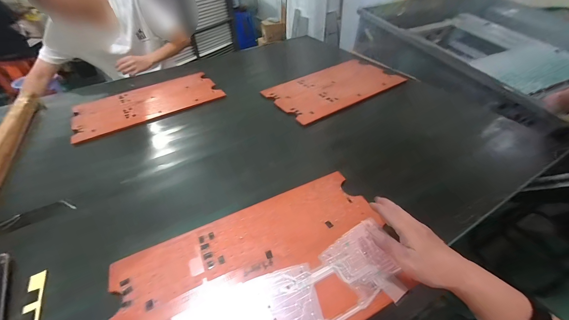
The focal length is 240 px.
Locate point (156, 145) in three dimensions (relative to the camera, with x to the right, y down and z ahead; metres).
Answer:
(-0.388, -0.044, 0.732)

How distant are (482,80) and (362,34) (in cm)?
63.3

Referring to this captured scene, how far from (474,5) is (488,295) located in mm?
1245

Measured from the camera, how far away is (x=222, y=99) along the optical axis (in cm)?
84.9

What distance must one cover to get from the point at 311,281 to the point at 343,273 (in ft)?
0.179

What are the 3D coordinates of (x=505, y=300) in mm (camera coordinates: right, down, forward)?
(261, 165, 286)

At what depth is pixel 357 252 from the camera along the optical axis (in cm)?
41.6

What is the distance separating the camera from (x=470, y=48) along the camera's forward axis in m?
1.160

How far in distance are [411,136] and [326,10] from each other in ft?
5.041

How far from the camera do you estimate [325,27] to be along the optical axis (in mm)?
1961

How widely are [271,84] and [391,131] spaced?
2.037m

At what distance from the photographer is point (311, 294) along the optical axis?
37.1 centimetres

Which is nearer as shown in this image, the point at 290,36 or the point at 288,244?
the point at 288,244

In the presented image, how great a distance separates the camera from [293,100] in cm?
79.4

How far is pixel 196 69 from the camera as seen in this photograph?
2100 millimetres

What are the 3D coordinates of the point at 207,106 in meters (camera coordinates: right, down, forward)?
(-0.265, -0.182, 0.829)

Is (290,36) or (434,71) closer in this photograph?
(434,71)

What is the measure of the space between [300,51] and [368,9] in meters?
1.241

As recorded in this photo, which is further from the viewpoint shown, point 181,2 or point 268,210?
point 181,2

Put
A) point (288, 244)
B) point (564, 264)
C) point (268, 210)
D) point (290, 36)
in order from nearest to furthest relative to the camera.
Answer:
point (288, 244)
point (268, 210)
point (564, 264)
point (290, 36)

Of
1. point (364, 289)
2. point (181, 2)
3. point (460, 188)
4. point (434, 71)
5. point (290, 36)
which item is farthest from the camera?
point (290, 36)

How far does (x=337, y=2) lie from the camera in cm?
189.1

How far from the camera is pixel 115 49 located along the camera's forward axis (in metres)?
1.063
